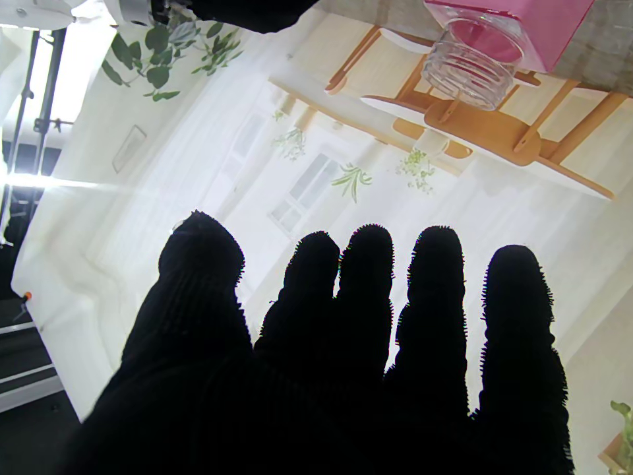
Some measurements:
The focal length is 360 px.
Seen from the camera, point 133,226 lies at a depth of 91.5 centimetres.
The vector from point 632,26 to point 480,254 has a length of 25.3 centimetres.
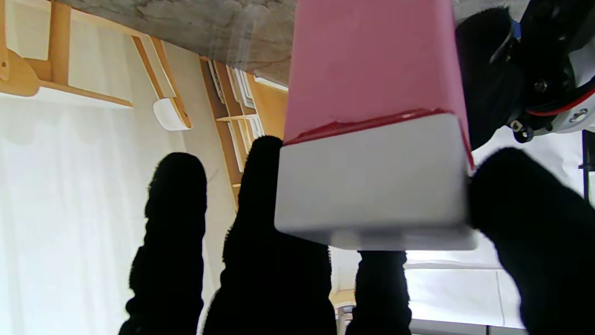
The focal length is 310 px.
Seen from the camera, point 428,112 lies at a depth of 8.1 centimetres.
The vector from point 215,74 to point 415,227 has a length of 51.5 centimetres.
